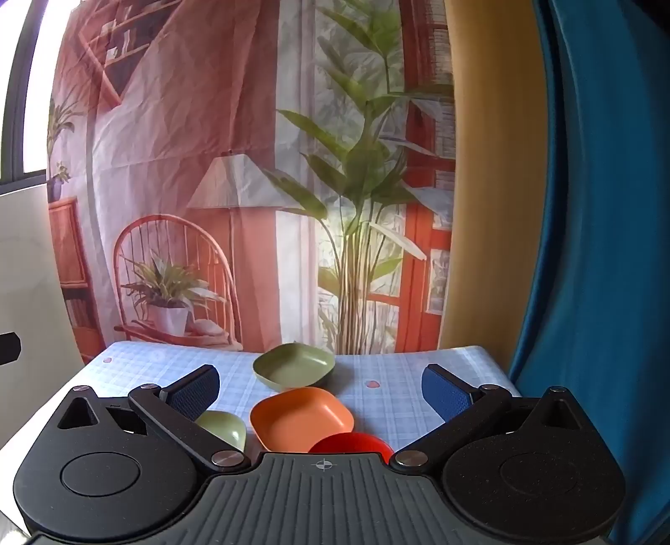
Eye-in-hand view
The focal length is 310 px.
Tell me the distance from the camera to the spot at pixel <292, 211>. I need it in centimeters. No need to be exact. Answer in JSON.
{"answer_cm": 69}
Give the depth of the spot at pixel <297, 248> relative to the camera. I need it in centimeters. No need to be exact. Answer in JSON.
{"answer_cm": 72}
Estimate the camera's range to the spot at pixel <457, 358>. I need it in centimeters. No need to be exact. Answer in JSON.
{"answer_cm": 66}
